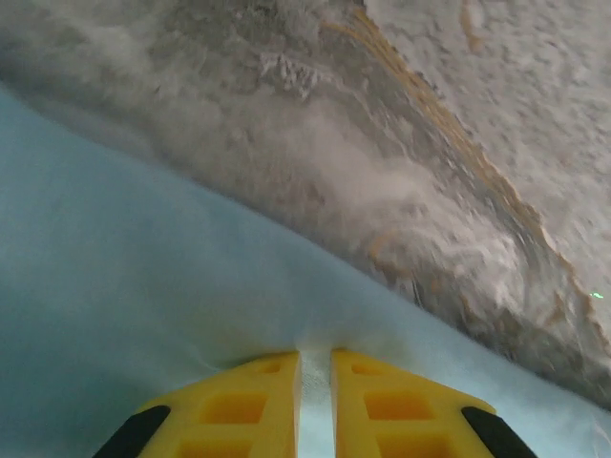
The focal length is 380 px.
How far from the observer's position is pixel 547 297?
0.120 meters

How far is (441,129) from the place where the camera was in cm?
8.6

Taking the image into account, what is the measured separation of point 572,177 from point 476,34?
0.050 meters

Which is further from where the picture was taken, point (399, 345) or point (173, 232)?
point (399, 345)

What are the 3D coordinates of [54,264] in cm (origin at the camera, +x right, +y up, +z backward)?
(-5.2, -0.7, -7.5)

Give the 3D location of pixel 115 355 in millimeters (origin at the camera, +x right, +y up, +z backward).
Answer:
(-45, -29, -85)

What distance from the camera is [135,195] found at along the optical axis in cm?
7.5

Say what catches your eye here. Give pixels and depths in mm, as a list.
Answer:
- blue cloth (124, 286): 80 mm

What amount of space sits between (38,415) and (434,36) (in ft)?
0.395

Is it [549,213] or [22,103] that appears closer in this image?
[22,103]

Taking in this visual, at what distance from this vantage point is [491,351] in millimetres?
125

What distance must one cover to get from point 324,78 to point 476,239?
61mm

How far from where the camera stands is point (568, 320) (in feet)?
0.418

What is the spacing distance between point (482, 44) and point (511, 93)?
0.046 ft

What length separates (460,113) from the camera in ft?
0.279

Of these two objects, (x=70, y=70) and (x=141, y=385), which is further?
(x=141, y=385)

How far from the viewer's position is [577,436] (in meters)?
0.137

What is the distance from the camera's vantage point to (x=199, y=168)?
0.078 m
